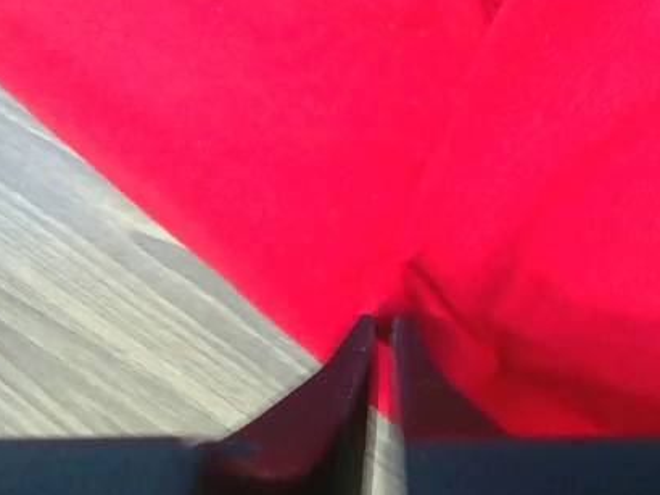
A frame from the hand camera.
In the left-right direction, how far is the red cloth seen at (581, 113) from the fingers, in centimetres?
Right: 4.5 centimetres.

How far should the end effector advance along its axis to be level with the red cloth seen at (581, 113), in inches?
1.3 inches.

